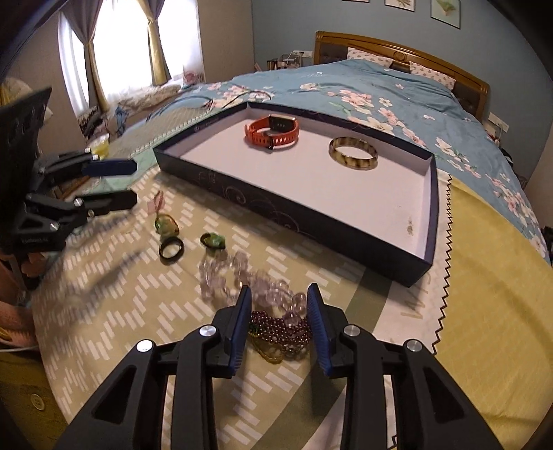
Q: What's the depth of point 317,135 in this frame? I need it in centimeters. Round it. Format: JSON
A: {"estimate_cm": 27}
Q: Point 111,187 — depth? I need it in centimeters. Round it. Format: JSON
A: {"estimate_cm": 22}
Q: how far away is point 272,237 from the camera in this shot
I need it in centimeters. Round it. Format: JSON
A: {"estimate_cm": 16}
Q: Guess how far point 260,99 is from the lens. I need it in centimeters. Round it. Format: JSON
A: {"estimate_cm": 74}
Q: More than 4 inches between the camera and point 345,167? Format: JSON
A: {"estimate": true}
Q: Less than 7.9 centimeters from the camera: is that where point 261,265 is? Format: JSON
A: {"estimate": false}
